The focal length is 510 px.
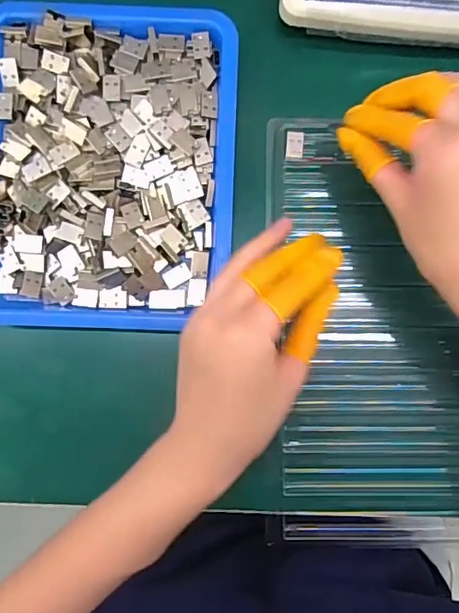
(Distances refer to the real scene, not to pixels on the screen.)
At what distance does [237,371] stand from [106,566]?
0.134 m

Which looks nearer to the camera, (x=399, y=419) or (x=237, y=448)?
(x=237, y=448)

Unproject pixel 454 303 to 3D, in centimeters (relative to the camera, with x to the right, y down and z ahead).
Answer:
(12.5, -0.2, 27.9)

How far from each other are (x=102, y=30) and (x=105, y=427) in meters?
0.273

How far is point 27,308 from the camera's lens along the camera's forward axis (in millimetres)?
343

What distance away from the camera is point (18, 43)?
0.347 metres

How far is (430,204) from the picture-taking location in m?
0.261

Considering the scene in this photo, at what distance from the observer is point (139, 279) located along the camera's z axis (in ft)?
1.122

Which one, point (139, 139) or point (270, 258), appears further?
point (139, 139)

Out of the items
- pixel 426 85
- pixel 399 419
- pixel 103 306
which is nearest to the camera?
pixel 426 85

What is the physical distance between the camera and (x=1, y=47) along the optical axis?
34.6 centimetres

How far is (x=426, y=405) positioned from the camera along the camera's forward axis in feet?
1.331

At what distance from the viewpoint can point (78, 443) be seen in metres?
0.355

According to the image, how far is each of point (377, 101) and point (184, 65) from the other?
5.40 inches

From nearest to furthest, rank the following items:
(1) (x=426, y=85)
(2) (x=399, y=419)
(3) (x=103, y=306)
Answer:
(1) (x=426, y=85) < (3) (x=103, y=306) < (2) (x=399, y=419)

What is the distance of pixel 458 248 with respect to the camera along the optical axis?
10.31 inches

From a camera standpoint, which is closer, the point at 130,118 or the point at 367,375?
the point at 130,118

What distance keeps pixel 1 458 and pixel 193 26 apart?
0.326 metres

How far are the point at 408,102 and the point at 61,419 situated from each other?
11.78 inches

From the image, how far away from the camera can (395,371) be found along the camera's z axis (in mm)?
415

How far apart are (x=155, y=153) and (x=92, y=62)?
0.247 feet

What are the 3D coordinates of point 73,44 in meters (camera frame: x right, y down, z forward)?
(-0.108, -0.180, 0.349)

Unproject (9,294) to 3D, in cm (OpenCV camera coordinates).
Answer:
(-15.2, -0.9, 35.3)
